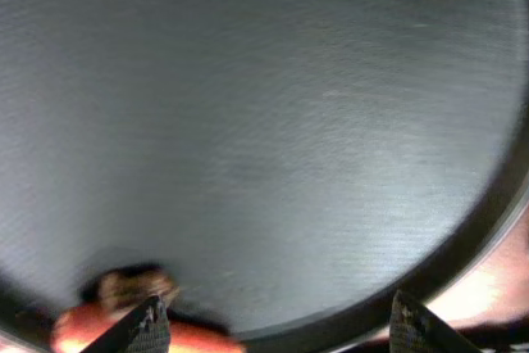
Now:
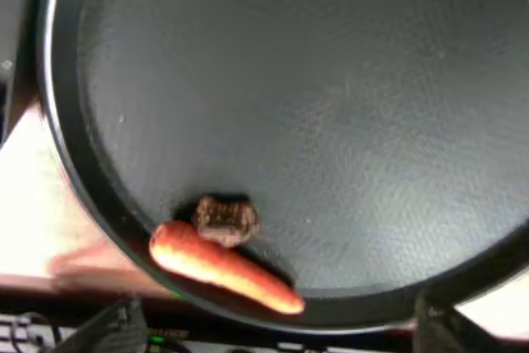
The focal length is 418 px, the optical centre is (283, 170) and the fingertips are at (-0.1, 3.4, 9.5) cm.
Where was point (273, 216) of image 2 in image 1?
[189, 276]
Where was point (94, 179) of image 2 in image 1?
out of view
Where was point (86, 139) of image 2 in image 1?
out of view
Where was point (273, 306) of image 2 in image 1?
out of view
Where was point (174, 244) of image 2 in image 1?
[81, 333]
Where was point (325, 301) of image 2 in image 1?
[267, 338]
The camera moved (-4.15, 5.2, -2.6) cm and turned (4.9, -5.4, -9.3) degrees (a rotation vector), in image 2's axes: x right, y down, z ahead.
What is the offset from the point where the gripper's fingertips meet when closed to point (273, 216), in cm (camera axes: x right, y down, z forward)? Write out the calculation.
Same point in image 1: (189, 276)
Lens distortion: small
Without the rotation = (189, 276) rotated by (-4.9, 5.4, 9.3) degrees = (209, 299)
Disparity in y = 299 − 216 = 83 px
Pixels from centre = 299 − 170 = 129 px
Depth = (focal length × move down − pixels from centre × move ahead) ÷ disparity = (418 × 5.2 − 129 × (-2.6)) ÷ 83 = (2173.6 − (-335.4)) ÷ 83 = 2509 ÷ 83 = 30.2 cm
Right of the camera = (x − centre x) × depth ÷ focal length = (273 − 283) × 30.2 ÷ 418 = -0.7 cm
Down from the camera = (y − centre y) × depth ÷ focal length = (216 − 170) × 30.2 ÷ 418 = 3.3 cm
From the fingertips = (right, down, depth) − fingertips = (-0.7, 3.3, 30.2) − (-0.1, 3.4, 9.5) = (-0.6, -0.1, 20.7) cm
Between the fingers? no
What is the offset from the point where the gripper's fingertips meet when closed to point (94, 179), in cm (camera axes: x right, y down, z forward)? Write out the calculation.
Same point in image 1: out of view, so can't triangulate
Depth ≈ 26.7 cm
Right of the camera = (x − centre x) × depth ÷ focal length = (94 − 283) × 26.7 ÷ 418 = -12.1 cm
Down from the camera = (y − centre y) × depth ÷ focal length = (179 − 170) × 26.7 ÷ 418 = 0.6 cm
From the fingertips = (right, down, depth) − fingertips = (-12.1, 0.6, 26.7) − (-0.1, 3.4, 9.5) = (-12.0, -2.8, 17.2) cm
Between the fingers? no
